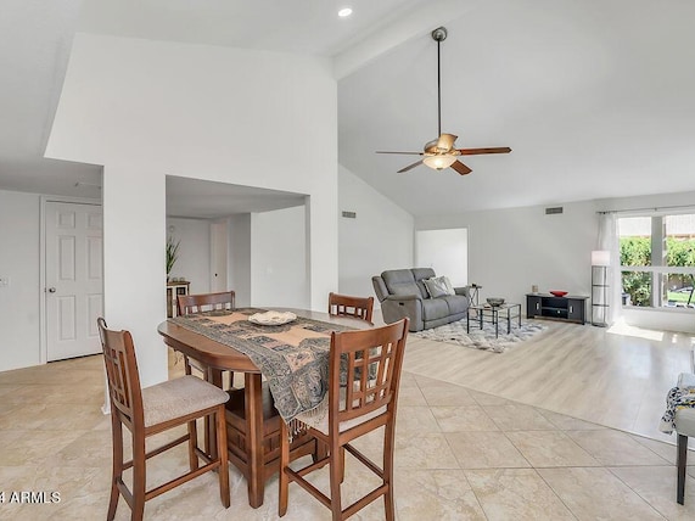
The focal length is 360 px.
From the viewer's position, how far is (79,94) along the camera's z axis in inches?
106

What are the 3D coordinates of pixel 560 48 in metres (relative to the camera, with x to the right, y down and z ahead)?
(2.26, -2.25, 3.77)

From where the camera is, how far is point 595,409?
2.92m

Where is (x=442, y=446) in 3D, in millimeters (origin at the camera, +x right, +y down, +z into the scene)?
(639, 1244, 2406)

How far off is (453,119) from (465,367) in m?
3.48

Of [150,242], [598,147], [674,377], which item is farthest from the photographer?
[598,147]

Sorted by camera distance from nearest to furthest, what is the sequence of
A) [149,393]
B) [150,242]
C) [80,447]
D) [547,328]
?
[149,393] → [80,447] → [150,242] → [547,328]

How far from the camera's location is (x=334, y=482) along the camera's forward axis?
56.8 inches

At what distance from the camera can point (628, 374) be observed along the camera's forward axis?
374 centimetres

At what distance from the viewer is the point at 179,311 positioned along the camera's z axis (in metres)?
2.79

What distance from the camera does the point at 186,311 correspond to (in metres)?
2.88

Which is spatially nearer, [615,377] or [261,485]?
[261,485]

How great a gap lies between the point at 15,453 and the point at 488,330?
221 inches

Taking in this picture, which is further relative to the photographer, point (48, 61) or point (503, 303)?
point (503, 303)

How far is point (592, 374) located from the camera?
377cm

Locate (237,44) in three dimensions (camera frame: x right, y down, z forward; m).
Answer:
(-1.03, -2.04, 3.44)

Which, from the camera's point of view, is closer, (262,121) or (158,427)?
(158,427)

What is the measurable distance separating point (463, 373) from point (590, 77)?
3613 mm

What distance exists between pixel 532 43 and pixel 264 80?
9.39 ft

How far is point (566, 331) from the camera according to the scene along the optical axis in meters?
5.82

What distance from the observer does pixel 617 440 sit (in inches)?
96.1

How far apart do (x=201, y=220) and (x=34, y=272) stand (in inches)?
103

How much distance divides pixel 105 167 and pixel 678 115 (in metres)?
5.98
